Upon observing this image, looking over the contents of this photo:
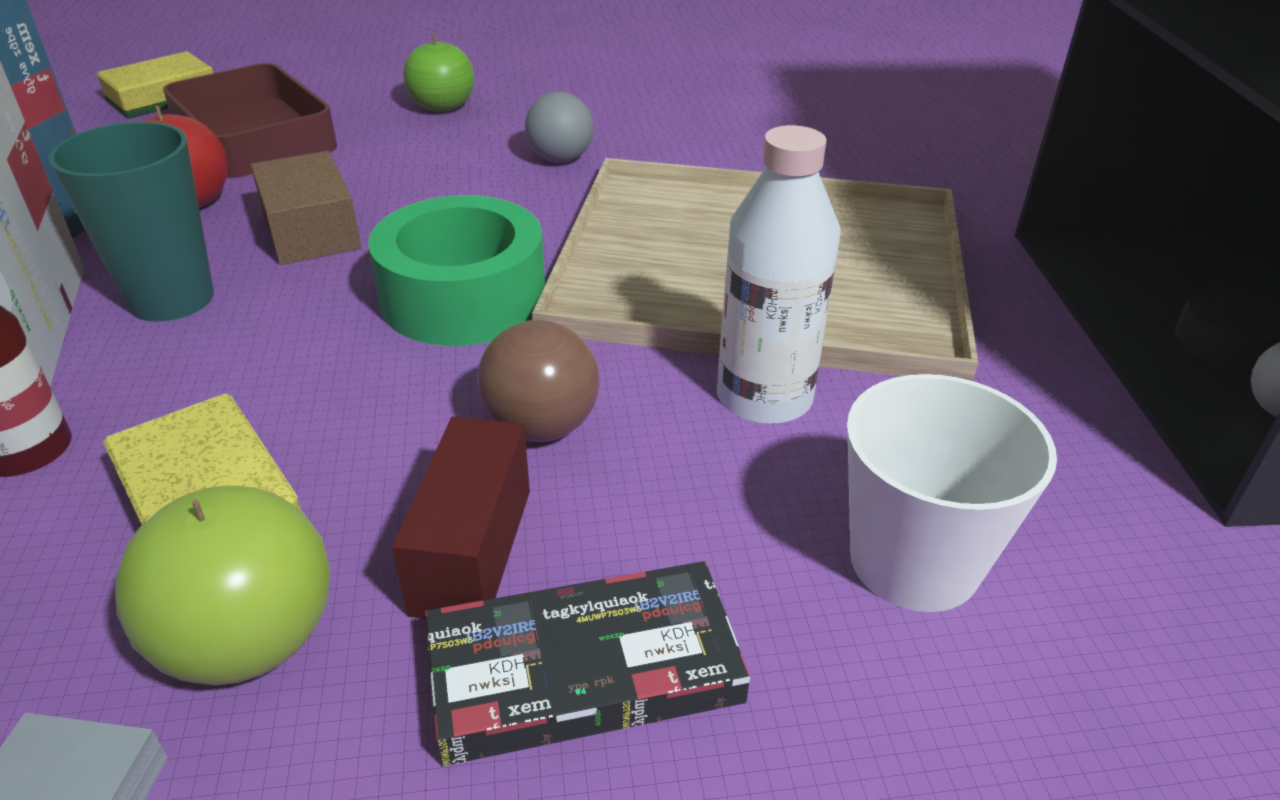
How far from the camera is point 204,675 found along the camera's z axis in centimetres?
38.5

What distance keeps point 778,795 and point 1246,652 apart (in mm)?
230

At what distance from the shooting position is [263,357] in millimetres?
600

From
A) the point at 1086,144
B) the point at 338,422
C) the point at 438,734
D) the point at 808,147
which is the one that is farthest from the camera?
the point at 1086,144

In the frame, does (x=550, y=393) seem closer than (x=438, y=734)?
No

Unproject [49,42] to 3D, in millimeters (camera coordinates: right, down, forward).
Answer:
(-625, -378, 1024)

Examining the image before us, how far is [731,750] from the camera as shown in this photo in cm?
39.7

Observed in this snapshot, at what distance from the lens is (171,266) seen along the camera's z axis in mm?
606

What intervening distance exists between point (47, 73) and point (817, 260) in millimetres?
545

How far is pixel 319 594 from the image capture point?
407 millimetres

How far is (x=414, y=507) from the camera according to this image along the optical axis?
17.16 inches

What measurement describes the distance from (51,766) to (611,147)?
0.627 m

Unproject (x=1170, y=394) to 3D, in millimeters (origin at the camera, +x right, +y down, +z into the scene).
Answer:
(315, -3, 574)

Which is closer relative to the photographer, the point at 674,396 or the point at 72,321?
the point at 674,396

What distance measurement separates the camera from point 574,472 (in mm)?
523

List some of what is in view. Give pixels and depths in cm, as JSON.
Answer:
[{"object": "sponge", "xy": [147, 82], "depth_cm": 87.1}, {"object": "block", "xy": [463, 516], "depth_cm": 43.2}]

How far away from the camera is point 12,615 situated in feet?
1.460

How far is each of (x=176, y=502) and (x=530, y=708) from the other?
6.67 inches
